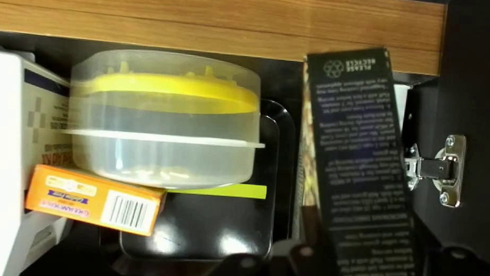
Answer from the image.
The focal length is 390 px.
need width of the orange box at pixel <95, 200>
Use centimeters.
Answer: about 4.1 centimeters
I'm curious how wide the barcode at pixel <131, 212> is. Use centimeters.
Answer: about 2.9 centimeters
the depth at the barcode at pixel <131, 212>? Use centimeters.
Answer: about 34.8 centimeters
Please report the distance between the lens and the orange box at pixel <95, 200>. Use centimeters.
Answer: about 33.9 centimeters
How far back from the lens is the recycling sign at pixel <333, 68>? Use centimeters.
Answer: about 15.2 centimeters
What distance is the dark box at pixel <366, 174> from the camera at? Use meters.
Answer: about 0.141 meters
